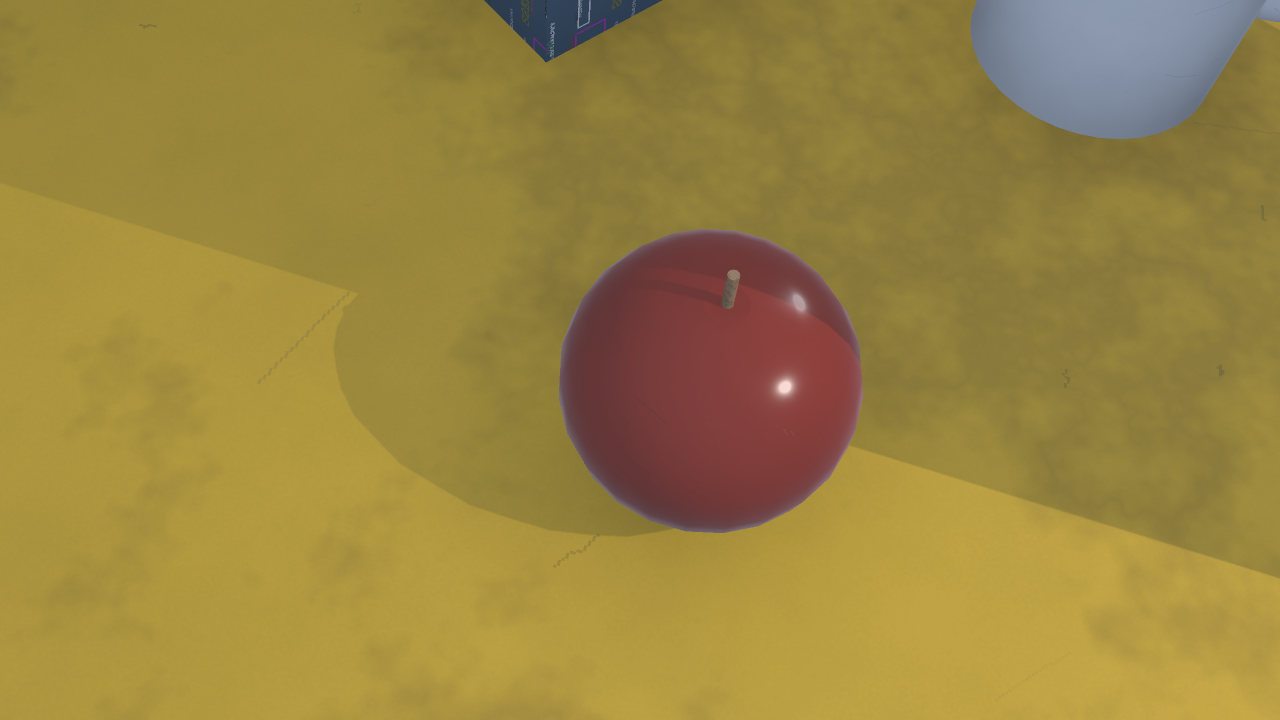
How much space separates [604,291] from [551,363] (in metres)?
0.053

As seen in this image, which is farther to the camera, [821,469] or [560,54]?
[560,54]

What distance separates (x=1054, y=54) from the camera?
0.363 metres

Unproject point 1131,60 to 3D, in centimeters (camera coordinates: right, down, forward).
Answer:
(13.0, -7.9, 35.4)

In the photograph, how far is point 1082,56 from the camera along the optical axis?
1.174 feet

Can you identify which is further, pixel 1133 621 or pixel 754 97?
pixel 754 97

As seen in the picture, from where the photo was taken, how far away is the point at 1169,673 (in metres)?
0.299

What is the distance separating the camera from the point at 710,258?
0.903ft

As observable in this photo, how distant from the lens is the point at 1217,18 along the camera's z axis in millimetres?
342

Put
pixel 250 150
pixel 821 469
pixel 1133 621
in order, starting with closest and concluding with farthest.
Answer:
pixel 821 469, pixel 1133 621, pixel 250 150

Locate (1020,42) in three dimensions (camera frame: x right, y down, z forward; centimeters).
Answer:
(10.5, -8.8, 37.0)

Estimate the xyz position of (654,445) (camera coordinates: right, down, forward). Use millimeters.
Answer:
(3, 17, 266)

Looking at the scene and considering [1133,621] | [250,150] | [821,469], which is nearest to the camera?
[821,469]

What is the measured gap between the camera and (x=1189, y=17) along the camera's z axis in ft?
1.114

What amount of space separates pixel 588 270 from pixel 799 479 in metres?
0.096

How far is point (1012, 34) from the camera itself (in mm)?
372

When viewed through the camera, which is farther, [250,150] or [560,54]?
[560,54]

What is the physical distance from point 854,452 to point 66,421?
0.186 meters

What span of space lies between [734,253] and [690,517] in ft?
0.182

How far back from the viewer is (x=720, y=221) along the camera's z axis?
35.5cm

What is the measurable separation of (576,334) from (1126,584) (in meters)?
0.141

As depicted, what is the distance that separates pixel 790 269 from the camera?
0.279m
